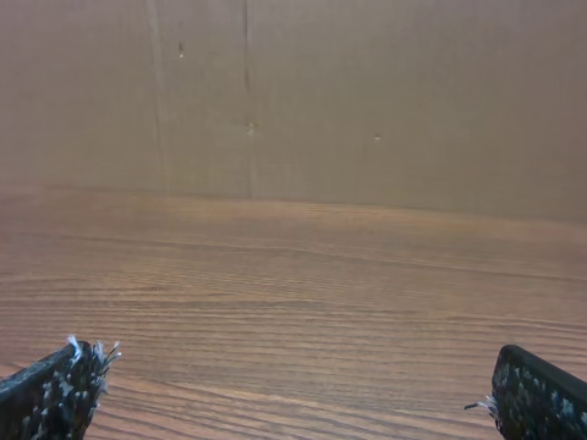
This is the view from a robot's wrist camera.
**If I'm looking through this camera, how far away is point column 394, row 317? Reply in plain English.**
Point column 394, row 317 has a depth from the camera of 39.2 cm.

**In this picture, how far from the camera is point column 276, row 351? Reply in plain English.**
Relative to the camera, point column 276, row 351 sits at a depth of 35.0 cm.

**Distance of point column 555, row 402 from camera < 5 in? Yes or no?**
yes

